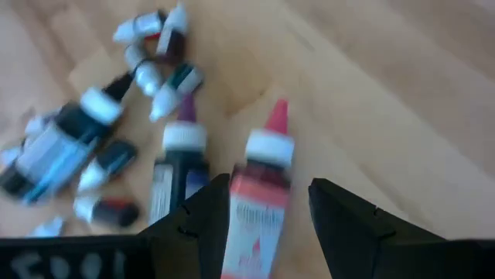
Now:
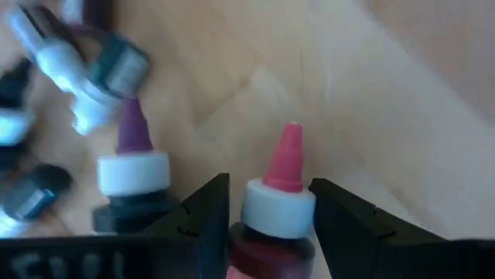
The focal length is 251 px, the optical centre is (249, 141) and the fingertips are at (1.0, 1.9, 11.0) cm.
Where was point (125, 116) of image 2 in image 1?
[185, 104]
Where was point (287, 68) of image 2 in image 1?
[290, 86]
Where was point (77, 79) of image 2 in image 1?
[157, 87]
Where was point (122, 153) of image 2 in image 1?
[179, 125]
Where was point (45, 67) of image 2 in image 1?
[139, 80]
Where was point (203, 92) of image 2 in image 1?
[235, 97]
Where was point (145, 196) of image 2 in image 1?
[188, 153]
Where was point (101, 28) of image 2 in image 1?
[177, 56]
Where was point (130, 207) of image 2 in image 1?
[178, 158]
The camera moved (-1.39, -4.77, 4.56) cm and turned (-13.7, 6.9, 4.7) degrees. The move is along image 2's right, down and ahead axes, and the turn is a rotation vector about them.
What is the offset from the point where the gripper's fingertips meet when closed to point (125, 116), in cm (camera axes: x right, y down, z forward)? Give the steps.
Same point in image 1: (185, 104)
Lens distortion: small
With the camera's turn undone = (185, 104) rotated by (13.7, -6.9, -4.7) degrees = (140, 44)
Disparity in y = 44 - 116 = -72 px
Pixels from centre = 44 - 141 = -97 px
Depth = (focal length * move down - pixels from centre * move ahead) / disparity = (251 * (-4.77) - (-97) * 4.56) / (-72) = (-1197.27 - (-442.32)) / (-72) = -754.95 / (-72) = 10.5 cm
Right of the camera = (x - centre x) * depth / focal length = (125 - 249) * 10.5 / 251 = -5.2 cm
Down from the camera = (y - centre y) * depth / focal length = (116 - 141) * 10.5 / 251 = -1.0 cm
Offset = (right, down, depth) - fingertips = (-5.2, -1.0, 10.5) - (1.0, 1.9, 11.0) = (-6.2, -2.9, -0.5) cm
Is that point where the fingertips would close? no
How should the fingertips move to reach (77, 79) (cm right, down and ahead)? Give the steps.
Same point in image 1: (157, 87)
Lens distortion: small
With the camera's turn undone = (157, 87) rotated by (13.7, -6.9, -4.7) degrees = (104, 25)
Disparity in y = 25 - 79 = -54 px
Pixels from centre = 25 - 141 = -116 px
Depth = (focal length * move down - pixels from centre * move ahead) / disparity = (251 * (-4.77) - (-116) * 4.56) / (-54) = (-1197.27 - (-528.96)) / (-54) = -668.31 / (-54) = 12.4 cm
Right of the camera = (x - centre x) * depth / focal length = (77 - 249) * 12.4 / 251 = -8.5 cm
Down from the camera = (y - centre y) * depth / focal length = (79 - 141) * 12.4 / 251 = -3.1 cm
Offset = (right, down, depth) - fingertips = (-8.5, -3.1, 12.4) - (1.0, 1.9, 11.0) = (-9.5, -5.0, 1.4) cm
Is that point where the fingertips would close? no
